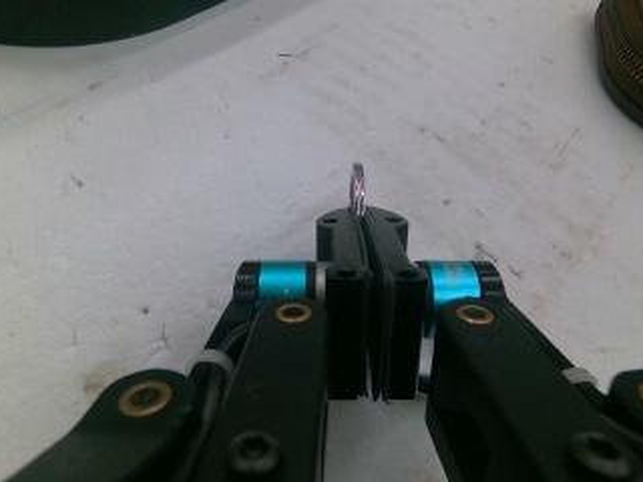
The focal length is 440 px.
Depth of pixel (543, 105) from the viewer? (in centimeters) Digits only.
17.0
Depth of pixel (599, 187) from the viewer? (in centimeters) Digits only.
15.1
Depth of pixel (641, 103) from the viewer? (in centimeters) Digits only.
16.5
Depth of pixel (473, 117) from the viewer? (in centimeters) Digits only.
16.2
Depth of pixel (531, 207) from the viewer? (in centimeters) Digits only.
14.2
